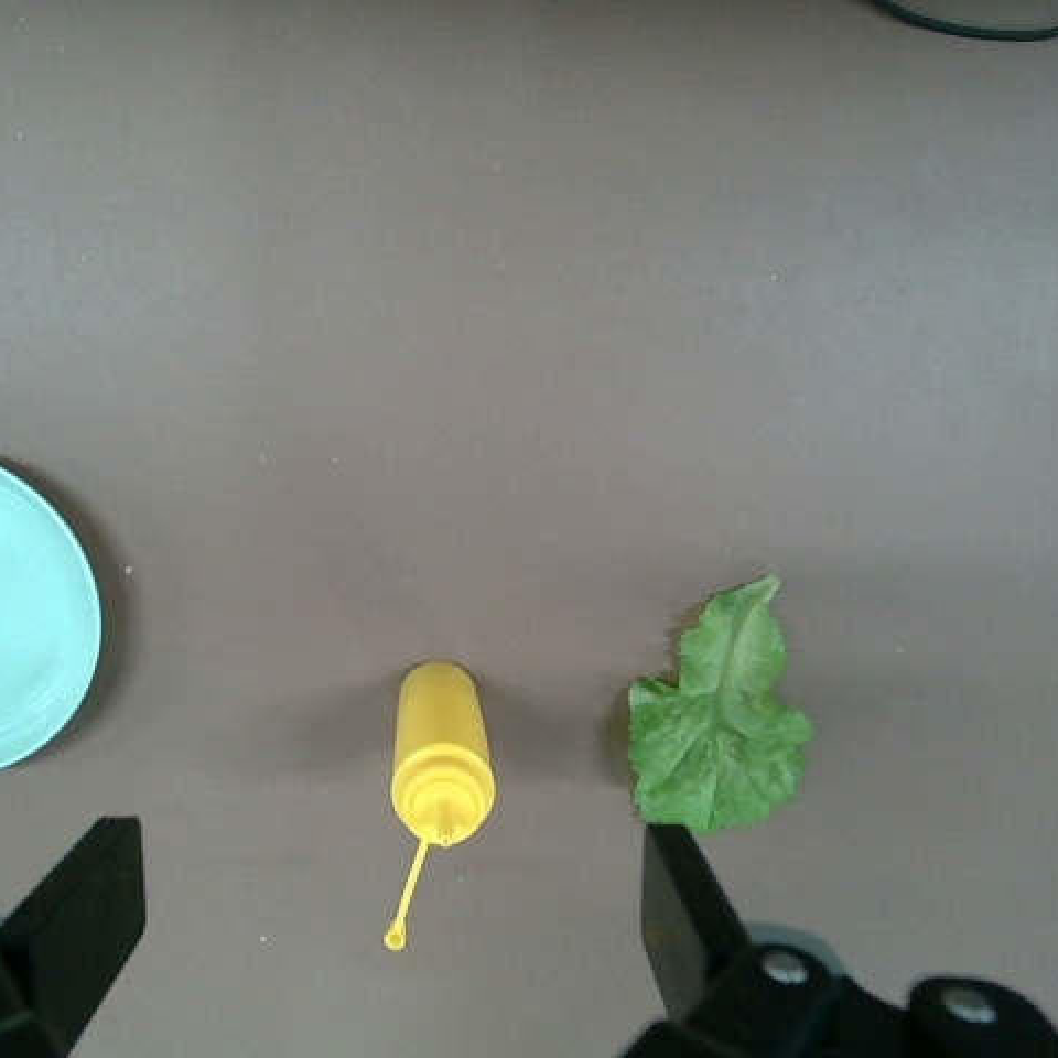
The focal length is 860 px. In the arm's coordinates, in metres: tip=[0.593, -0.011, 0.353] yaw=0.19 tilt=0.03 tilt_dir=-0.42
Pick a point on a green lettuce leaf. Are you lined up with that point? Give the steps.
Green lettuce leaf: at (713, 743)
Spot straight below the gripper: (420, 554)
Gap right in the picture ≈ 0.179 m
Gap up in the picture ≈ -0.122 m
Picture right, in the arm's axes = (cos(yaw), sin(yaw)) = (cos(0.19), sin(0.19)) = (0.982, 0.189)
Picture up, in the arm's axes = (-sin(yaw), cos(yaw)) = (-0.189, 0.982)
Move = gap right · picture right + gap up · picture up = 0.179 · (0.982, 0.189) + (-0.122) · (-0.189, 0.982) = (0.199, -0.086) m
New position = tip + move = (0.593, -0.011) + (0.199, -0.086) = (0.792, -0.097) m
Distance to move = √(0.199² + (-0.086)²) = 0.217 m
Lined up (within 0.02 m)? 0.217 ≥ 0.02, so no
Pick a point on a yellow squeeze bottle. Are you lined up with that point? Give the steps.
Yellow squeeze bottle: at (444, 783)
Spot straight below the gripper: (420, 554)
Gap right in the picture ≈ 0.010 m
Gap up in the picture ≈ -0.081 m
Picture right, in the arm's axes = (cos(yaw), sin(yaw)) = (cos(0.19), sin(0.19)) = (0.982, 0.189)
Picture up, in the arm's axes = (-sin(yaw), cos(yaw)) = (-0.189, 0.982)
Move = gap right · picture right + gap up · picture up = 0.010 · (0.982, 0.189) + (-0.081) · (-0.189, 0.982) = (0.025, -0.078) m
New position = tip + move = (0.593, -0.011) + (0.025, -0.078) = (0.618, -0.089) m
Distance to move = √(0.025² + (-0.078)²) = 0.082 m
Lined up (within 0.02 m)? 0.082 ≥ 0.02, so no
